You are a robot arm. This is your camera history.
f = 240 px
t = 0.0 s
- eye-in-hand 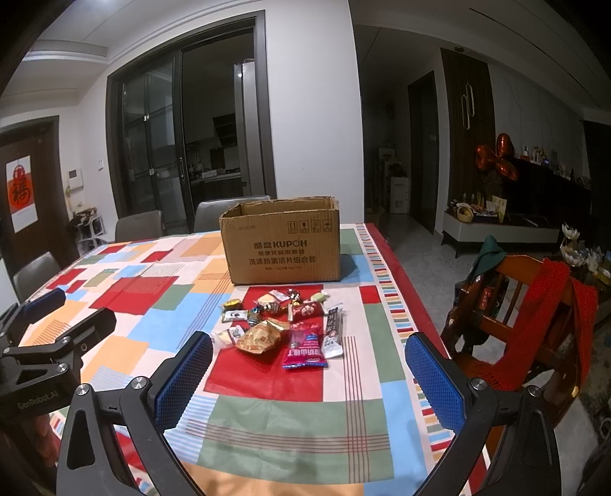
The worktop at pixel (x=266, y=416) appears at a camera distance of 9in.
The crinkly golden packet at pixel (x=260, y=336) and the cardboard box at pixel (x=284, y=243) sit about 8in from each other.
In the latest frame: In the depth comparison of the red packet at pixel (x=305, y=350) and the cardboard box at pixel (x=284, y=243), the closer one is the red packet.
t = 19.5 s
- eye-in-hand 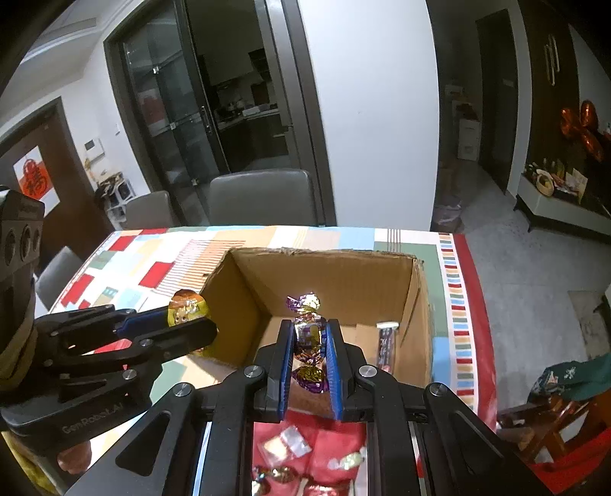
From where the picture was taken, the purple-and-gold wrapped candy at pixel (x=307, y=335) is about 4in away.
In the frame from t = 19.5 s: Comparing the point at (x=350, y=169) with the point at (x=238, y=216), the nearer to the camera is the point at (x=238, y=216).
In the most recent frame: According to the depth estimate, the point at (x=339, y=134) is 42in from the camera.
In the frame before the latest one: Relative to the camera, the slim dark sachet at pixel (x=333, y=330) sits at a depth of 13in.
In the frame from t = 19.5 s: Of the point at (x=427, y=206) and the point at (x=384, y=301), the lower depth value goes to the point at (x=384, y=301).
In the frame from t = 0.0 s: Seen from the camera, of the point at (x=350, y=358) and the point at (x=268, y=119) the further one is the point at (x=268, y=119).
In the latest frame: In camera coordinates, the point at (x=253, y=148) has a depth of 126in.
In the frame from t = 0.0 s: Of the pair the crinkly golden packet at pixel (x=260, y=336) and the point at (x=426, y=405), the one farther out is the crinkly golden packet at pixel (x=260, y=336).
